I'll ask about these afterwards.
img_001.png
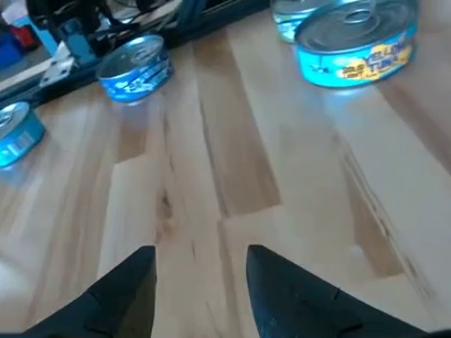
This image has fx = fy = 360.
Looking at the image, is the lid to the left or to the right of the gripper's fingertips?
left

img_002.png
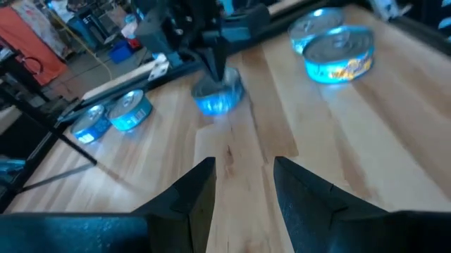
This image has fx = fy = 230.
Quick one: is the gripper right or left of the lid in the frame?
left

